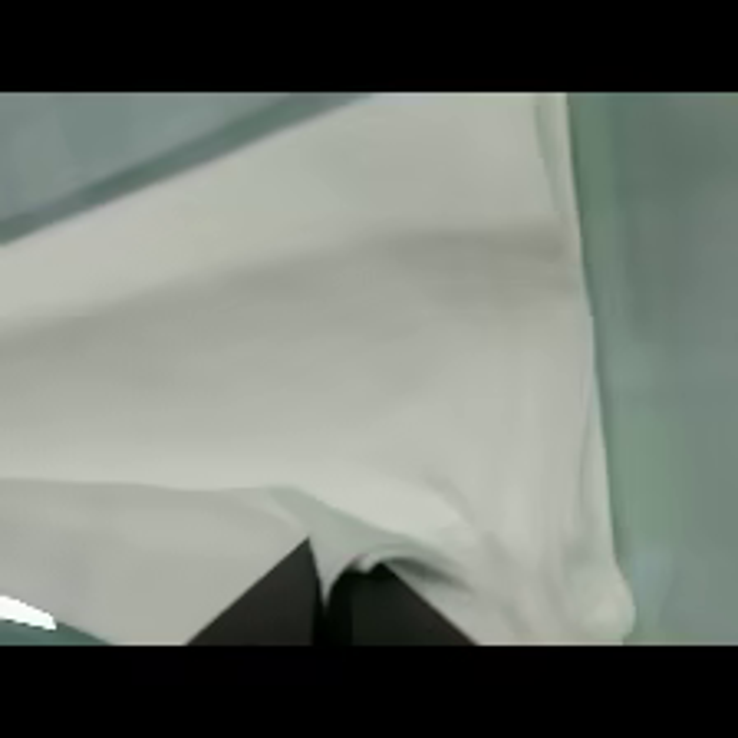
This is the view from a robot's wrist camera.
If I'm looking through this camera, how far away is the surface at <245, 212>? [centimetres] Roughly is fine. ~25 cm
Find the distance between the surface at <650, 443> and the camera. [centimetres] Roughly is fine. ~19 cm
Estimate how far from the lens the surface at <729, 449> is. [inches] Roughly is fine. ~7 in
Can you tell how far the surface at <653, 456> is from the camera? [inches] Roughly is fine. ~8 in
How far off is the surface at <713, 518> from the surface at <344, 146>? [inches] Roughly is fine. ~6 in
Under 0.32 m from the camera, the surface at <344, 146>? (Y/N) Y
